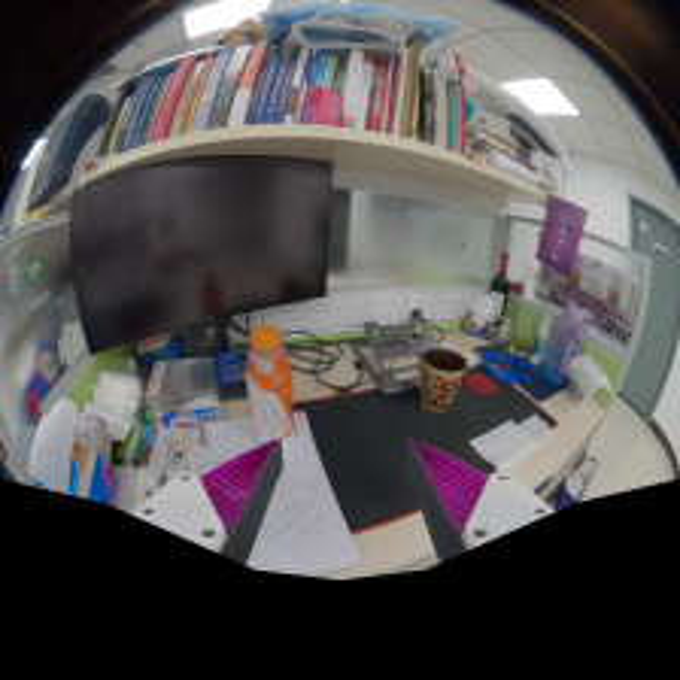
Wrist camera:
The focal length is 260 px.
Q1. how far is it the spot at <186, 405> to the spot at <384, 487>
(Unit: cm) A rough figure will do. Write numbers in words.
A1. thirty-seven centimetres

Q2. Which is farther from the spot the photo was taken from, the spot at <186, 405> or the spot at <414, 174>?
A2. the spot at <414, 174>

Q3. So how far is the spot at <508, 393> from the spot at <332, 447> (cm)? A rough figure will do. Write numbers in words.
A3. forty-three centimetres

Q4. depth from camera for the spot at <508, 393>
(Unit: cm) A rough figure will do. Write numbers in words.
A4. fifty-three centimetres

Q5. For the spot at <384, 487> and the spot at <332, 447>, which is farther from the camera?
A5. the spot at <332, 447>

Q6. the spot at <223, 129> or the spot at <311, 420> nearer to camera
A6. the spot at <223, 129>

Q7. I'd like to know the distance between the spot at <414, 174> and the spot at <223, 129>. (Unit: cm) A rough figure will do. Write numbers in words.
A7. forty-seven centimetres

